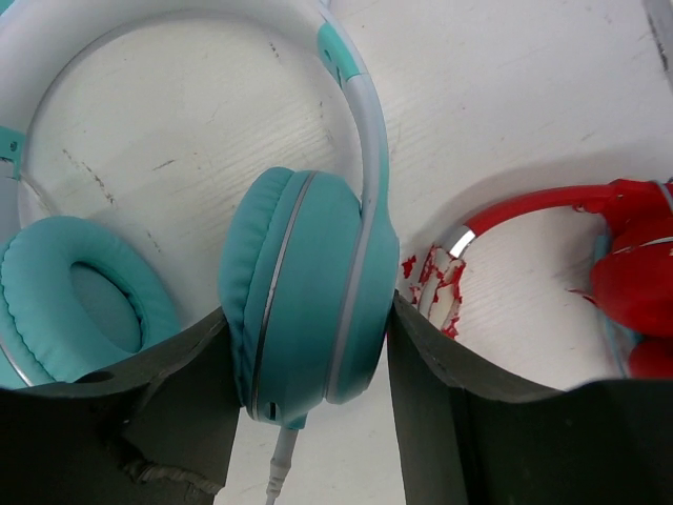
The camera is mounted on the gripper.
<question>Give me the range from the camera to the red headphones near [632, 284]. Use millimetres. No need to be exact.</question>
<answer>176</answer>
